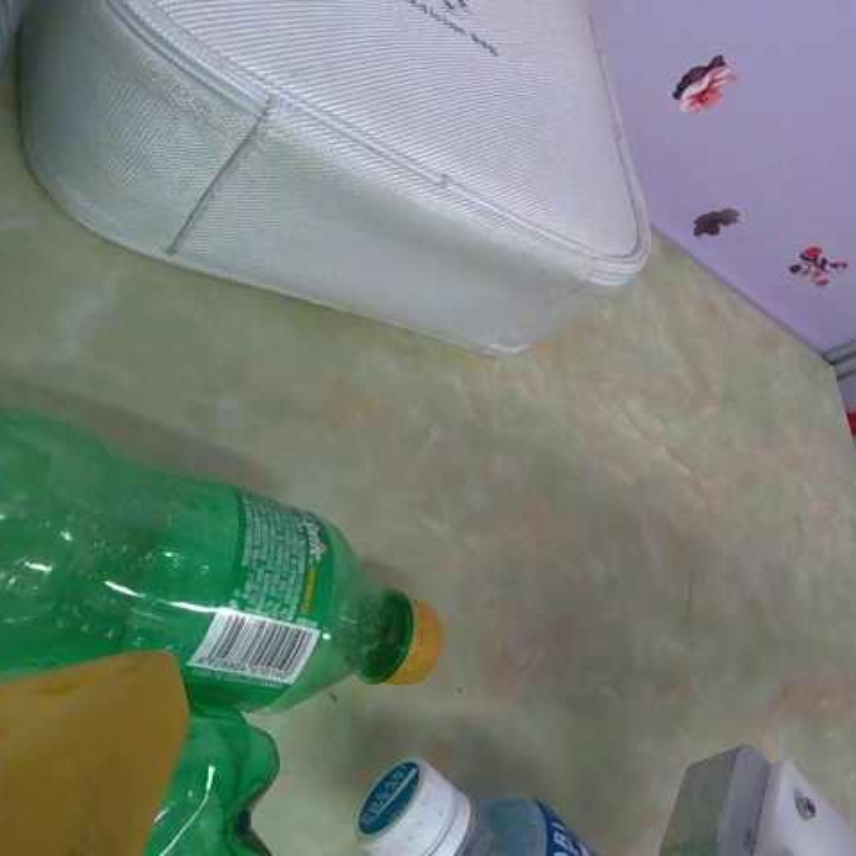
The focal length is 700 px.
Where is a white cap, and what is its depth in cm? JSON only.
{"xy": [412, 815], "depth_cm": 20.1}
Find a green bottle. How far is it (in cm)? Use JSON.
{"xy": [91, 553], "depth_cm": 15.9}
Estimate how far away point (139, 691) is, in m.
0.084
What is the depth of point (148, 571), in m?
0.167
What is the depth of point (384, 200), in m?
0.249
